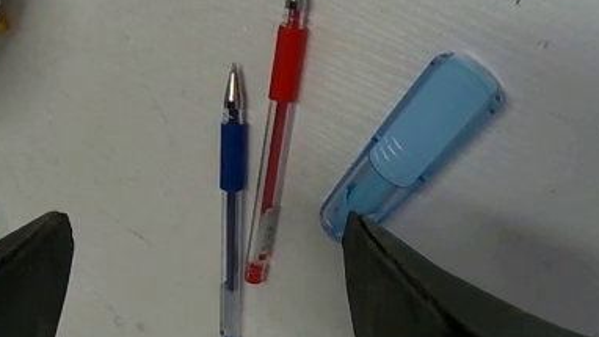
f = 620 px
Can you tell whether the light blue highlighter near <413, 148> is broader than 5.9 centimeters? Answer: no
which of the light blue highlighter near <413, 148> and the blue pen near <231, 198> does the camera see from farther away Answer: blue pen
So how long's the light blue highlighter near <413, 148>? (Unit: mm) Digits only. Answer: 86
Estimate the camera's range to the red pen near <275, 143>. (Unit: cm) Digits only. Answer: 25.3
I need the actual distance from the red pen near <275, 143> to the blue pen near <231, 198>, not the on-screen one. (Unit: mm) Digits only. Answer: 34
